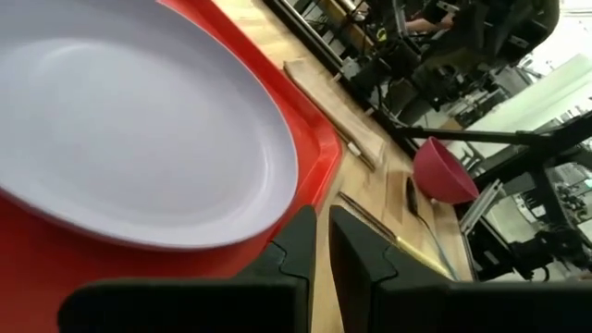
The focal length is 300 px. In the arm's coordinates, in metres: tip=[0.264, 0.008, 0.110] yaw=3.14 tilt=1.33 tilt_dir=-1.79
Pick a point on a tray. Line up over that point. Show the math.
Tray: at (54, 259)
Going straight down, the gripper lands at: (175, 332)
Error right in the picture ≈ -0.071 m
Error up in the picture ≈ 0.015 m
Picture right, in the arm's axes = (cos(yaw), sin(yaw)) = (cos(3.14), sin(3.14)) = (-1.000, 0.002)
Picture up, in the arm's axes = (-sin(yaw), cos(yaw)) = (-0.002, -1.000)
Move = error right * picture right + error up * picture up = -0.071 * (-1.000, 0.002) + 0.015 * (-0.002, -1.000) = (0.071, -0.015) m
Target = tip + move = (0.264, 0.008) + (0.071, -0.015) = (0.335, -0.007) m
Length of the move = sqrt(0.071^2 + (-0.015)^2) = 0.073 m
Lined up before the move (within 0.02 m)? 0.073 >= 0.02, so no
